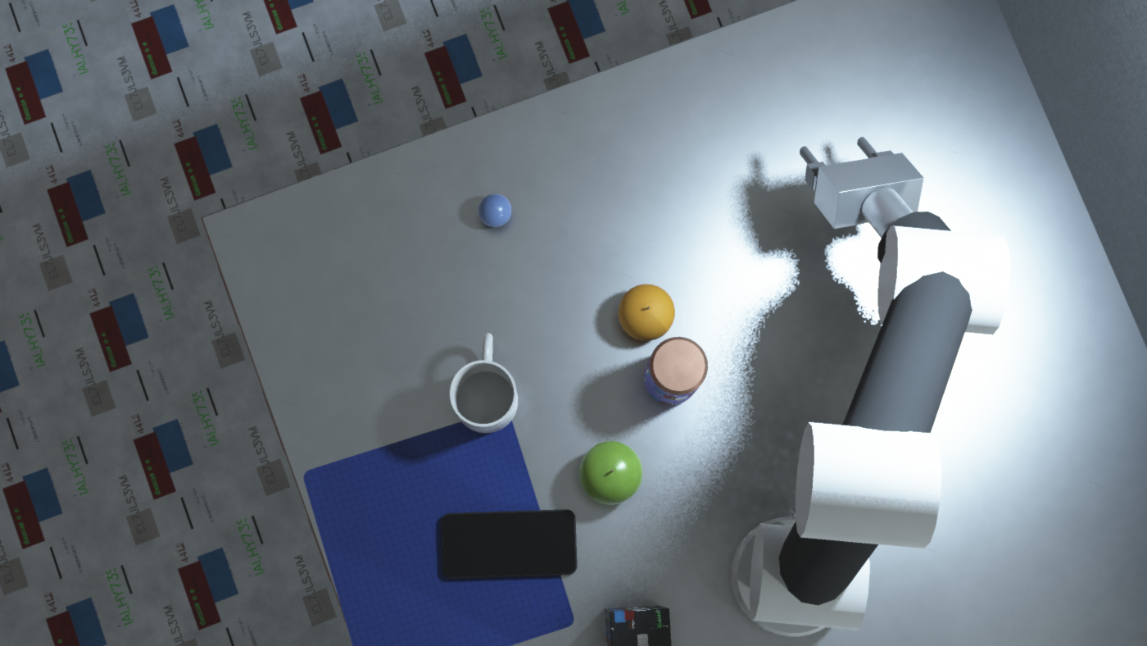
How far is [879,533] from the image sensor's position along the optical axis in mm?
1503

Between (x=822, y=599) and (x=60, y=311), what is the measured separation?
1.55 m

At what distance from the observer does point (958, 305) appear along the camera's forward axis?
1674mm

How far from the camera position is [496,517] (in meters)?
1.97

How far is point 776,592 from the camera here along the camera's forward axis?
1778 millimetres

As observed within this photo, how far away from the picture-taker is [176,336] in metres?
2.79

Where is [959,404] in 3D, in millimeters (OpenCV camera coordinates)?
(461, 97, 2004)

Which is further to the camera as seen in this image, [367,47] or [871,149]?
[367,47]

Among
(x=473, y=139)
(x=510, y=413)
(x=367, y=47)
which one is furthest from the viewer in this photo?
(x=367, y=47)

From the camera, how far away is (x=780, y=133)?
2.05m

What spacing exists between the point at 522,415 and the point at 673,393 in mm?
208

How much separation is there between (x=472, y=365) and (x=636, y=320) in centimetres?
20.0

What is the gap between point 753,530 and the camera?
1953 millimetres

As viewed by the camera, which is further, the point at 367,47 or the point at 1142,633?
the point at 367,47

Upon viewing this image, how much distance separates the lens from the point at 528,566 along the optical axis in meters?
1.96

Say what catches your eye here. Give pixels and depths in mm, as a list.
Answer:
- phone [509, 543]: 1963 mm
- can [675, 370]: 1882 mm

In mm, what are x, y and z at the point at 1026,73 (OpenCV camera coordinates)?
(557, -307, 2065)

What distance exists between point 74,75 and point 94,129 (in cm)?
10.3
